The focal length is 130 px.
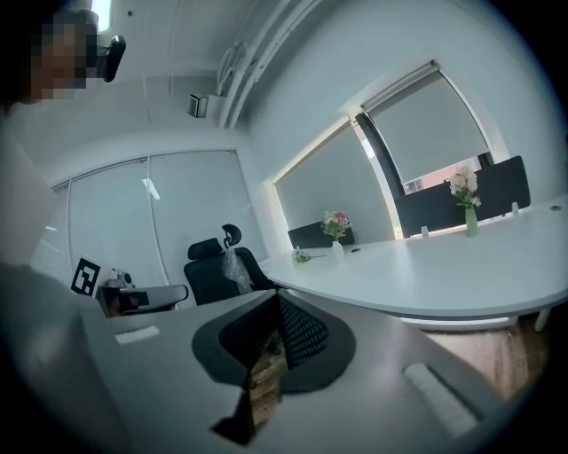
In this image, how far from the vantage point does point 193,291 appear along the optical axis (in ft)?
3.444

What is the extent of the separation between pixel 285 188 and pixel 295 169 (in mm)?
305

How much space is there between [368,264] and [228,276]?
0.973 metres

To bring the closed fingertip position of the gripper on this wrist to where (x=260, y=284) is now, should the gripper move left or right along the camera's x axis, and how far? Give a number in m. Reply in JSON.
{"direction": "left", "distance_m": 0.156}

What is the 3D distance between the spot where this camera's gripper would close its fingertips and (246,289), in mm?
1046

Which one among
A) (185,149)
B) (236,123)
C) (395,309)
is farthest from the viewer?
(236,123)

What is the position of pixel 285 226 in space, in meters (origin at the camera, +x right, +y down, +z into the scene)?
(0.042, 0.025, 1.877)

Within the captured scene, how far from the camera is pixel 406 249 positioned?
52.4cm

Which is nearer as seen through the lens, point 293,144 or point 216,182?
point 293,144

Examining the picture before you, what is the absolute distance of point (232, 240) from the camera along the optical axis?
1012 millimetres

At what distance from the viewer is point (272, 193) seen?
1.879 meters

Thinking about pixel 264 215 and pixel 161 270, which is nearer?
pixel 161 270

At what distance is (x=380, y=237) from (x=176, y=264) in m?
1.876

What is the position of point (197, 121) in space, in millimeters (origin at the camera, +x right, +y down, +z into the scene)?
(-1244, -1526, 1481)

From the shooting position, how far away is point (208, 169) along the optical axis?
4.874 feet

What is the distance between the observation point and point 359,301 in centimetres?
35.5

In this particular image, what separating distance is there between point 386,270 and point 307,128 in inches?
49.03

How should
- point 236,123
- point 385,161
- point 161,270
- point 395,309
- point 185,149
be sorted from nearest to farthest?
1. point 395,309
2. point 385,161
3. point 161,270
4. point 185,149
5. point 236,123

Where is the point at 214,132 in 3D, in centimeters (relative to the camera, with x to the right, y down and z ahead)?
(-98.4, -133.9, 159.9)

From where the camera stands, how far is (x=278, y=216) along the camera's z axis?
1.852 m

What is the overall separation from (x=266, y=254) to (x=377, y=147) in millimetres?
1614

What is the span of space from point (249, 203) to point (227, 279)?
0.975 meters

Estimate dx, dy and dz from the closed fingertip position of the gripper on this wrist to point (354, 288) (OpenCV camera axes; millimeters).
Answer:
(275, 184, 329)

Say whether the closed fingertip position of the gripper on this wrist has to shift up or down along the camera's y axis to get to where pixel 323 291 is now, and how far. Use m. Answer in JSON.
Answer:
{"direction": "down", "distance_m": 0.219}

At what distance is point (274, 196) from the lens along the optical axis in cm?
189.2

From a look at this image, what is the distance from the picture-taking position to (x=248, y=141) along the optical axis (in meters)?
1.868

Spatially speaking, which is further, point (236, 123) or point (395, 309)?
point (236, 123)
